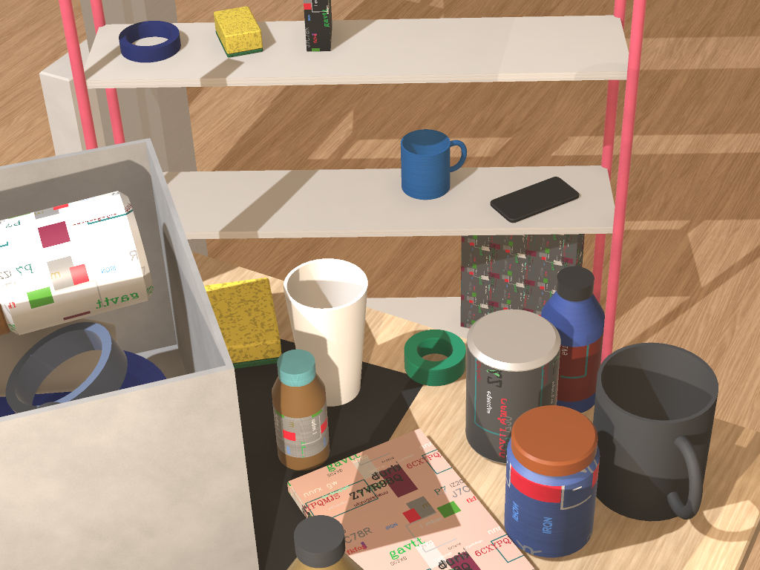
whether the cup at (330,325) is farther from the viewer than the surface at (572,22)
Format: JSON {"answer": false}
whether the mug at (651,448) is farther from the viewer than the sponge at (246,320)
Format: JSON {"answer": false}
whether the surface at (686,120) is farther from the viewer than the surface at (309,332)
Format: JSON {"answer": true}
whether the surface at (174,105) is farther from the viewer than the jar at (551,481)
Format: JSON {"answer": true}
